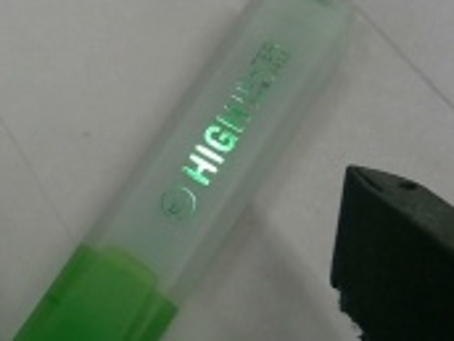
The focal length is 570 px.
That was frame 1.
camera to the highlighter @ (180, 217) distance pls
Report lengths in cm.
~11.7 centimeters
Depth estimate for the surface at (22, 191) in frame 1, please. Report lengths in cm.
~12.7 centimeters
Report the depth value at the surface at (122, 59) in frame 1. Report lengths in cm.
~14.2 centimeters
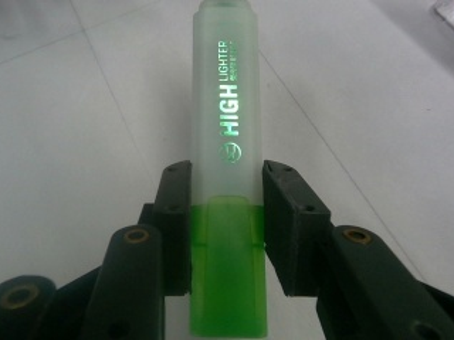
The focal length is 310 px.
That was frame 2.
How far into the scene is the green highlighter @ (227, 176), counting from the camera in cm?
~9.1 centimeters
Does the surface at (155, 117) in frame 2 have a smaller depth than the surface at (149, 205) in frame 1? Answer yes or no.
No
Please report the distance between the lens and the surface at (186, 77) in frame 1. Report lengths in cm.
~14.2 centimeters
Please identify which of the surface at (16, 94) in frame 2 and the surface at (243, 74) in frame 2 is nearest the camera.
The surface at (243, 74) in frame 2
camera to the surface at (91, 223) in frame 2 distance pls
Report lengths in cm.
~14.9 centimeters
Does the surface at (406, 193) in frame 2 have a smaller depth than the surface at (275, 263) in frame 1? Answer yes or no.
No
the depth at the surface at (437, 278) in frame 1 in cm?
~8.1 centimeters
